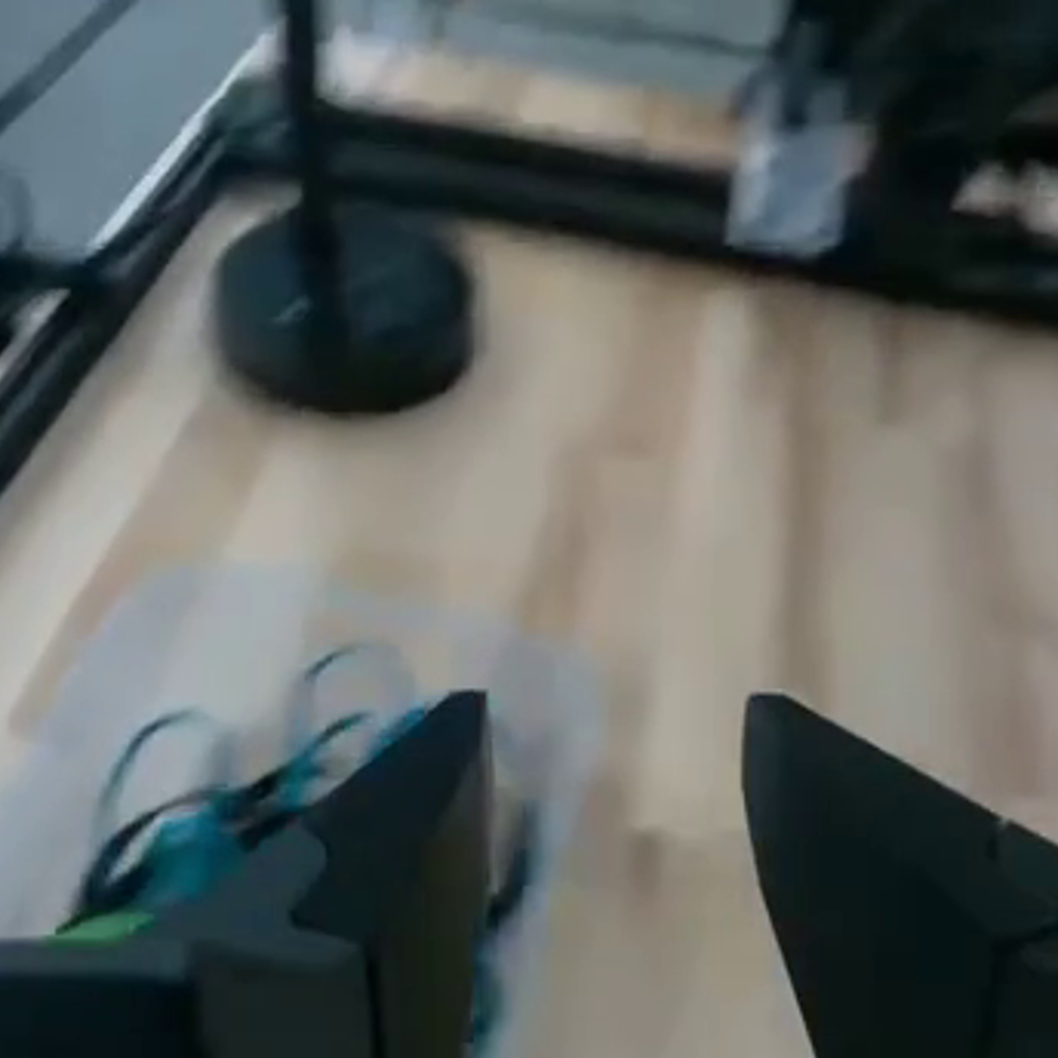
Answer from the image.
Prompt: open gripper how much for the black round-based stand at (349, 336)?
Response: Approx. 0.114 m

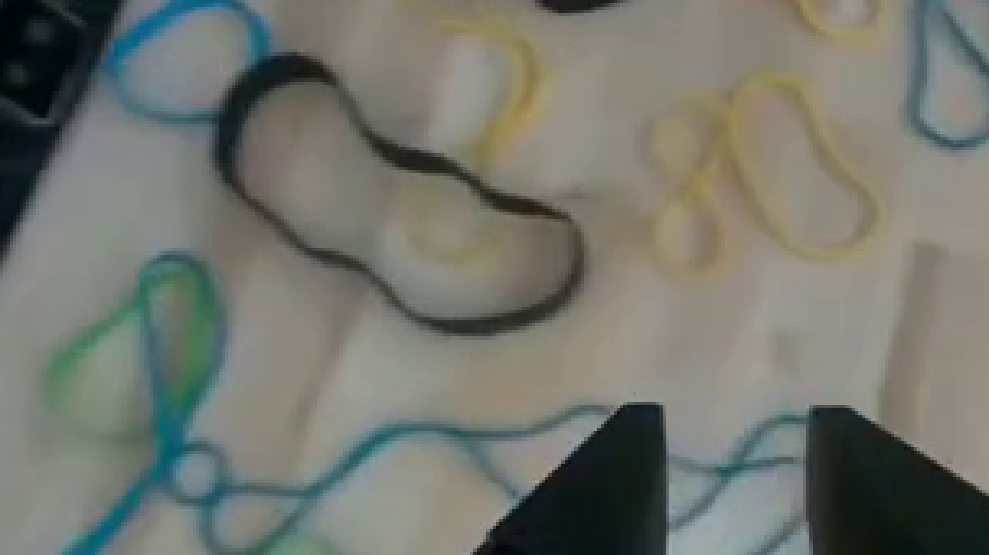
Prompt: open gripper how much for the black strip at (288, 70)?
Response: Approx. 0.050 m

